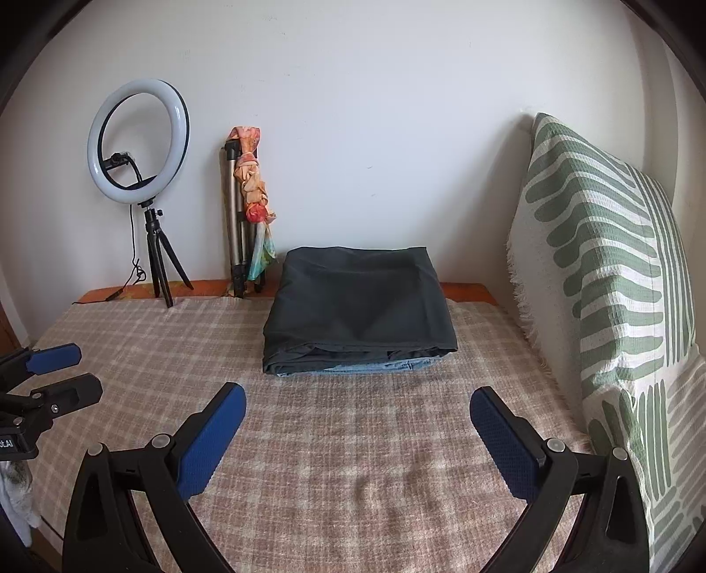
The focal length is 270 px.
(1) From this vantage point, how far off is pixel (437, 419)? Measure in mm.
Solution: 295 millimetres from the camera.
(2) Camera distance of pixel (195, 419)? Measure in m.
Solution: It's 0.075 metres away.
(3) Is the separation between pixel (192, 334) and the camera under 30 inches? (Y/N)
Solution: Y
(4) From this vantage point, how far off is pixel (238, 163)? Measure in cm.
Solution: Maybe 37.9 centimetres.
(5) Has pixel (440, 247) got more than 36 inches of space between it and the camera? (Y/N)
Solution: N
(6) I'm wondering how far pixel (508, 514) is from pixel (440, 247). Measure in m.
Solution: It comes to 0.498 metres.
